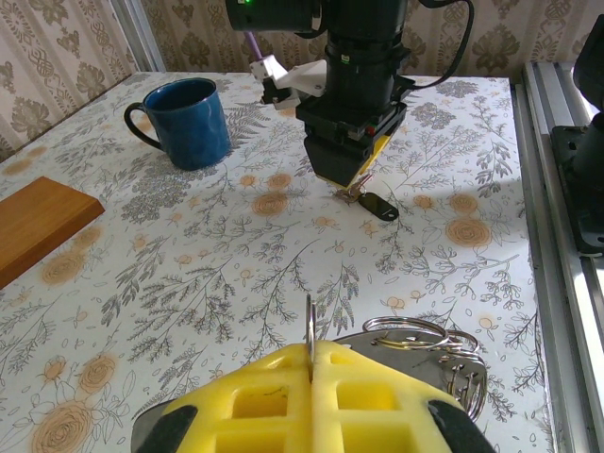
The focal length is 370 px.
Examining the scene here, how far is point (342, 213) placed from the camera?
1.249 ft

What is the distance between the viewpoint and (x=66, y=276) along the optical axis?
0.360 metres

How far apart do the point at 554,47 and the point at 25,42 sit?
823 mm

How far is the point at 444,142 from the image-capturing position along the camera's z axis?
452mm

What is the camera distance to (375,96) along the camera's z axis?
0.286m

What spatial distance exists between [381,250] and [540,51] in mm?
476

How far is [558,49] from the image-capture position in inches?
21.91

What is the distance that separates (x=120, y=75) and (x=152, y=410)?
2.351ft

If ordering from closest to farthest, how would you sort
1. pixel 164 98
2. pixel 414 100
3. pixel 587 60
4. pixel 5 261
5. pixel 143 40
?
pixel 587 60
pixel 5 261
pixel 164 98
pixel 414 100
pixel 143 40

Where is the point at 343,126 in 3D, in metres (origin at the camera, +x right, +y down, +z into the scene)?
(0.030, -0.079, 0.291)

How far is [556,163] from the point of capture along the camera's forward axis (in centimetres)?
39.5

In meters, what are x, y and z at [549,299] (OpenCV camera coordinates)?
(0.192, 0.057, 0.286)

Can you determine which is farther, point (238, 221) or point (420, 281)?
point (238, 221)

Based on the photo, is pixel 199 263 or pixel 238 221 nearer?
pixel 199 263

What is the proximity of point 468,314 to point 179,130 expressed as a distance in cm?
35.5

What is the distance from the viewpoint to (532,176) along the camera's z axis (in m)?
0.392

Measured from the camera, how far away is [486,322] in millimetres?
275

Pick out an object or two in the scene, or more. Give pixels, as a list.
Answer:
- keyring (415,332)
